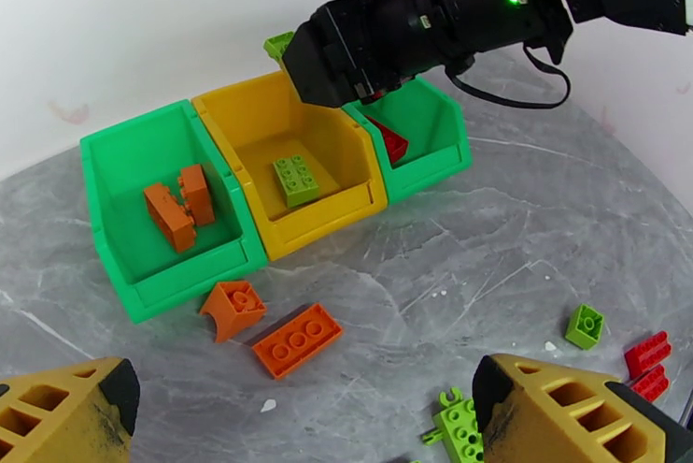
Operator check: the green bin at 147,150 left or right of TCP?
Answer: Left.
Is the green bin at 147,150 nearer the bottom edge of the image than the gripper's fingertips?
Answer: No.
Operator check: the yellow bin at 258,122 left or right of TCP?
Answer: Left.
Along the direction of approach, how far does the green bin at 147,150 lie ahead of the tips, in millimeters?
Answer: About 294 mm.
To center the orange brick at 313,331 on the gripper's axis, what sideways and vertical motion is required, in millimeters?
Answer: Right: 3 mm; down: 146 mm.
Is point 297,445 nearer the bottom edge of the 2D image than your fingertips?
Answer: Yes.
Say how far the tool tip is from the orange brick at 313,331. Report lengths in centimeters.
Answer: About 20.9 cm.
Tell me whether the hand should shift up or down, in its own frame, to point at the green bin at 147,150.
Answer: Down.
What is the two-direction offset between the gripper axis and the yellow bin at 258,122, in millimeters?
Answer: Left: 56 mm; down: 46 mm.
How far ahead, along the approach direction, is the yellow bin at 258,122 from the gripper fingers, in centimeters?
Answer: About 36.1 cm.
